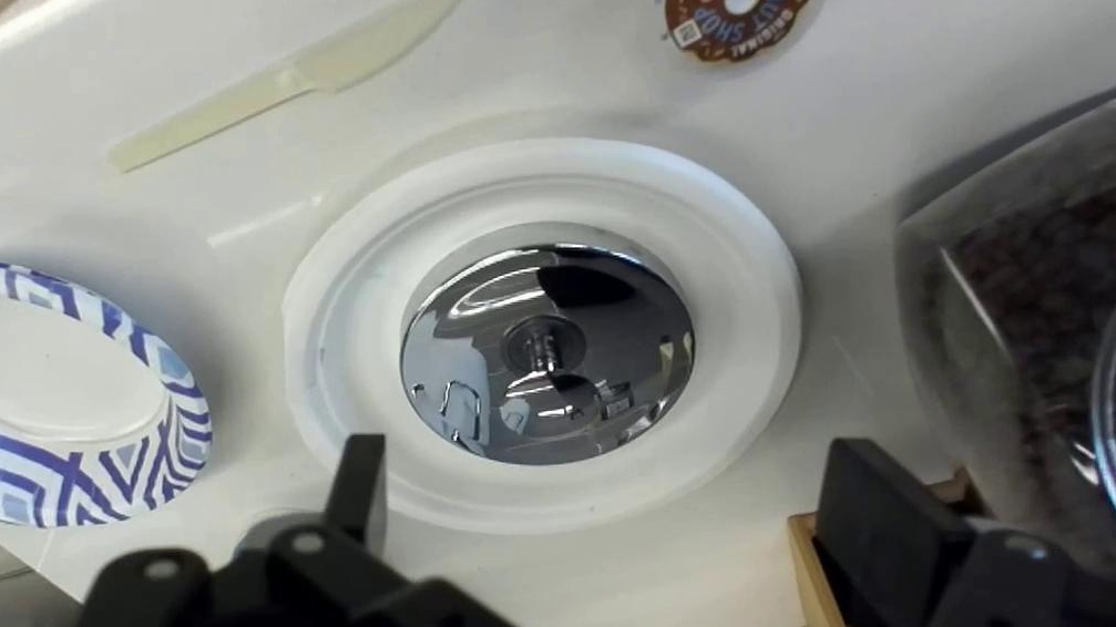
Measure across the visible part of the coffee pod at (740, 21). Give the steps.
True size ≈ 3.6 cm
Edges: (665, 21), (795, 21)
Size in pixels = 795 - 665 = 130 px
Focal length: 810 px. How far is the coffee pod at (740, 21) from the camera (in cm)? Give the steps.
Depth = focal length × true size / size in pixels = 810 × 3.6 / 130 = 22.4 cm
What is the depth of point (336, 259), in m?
0.310
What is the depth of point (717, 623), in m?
0.528
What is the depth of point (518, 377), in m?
0.373
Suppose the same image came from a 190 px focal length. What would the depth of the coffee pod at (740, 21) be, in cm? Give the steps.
Depth = focal length × true size / size in pixels = 190 × 3.6 / 130 = 5.3 cm
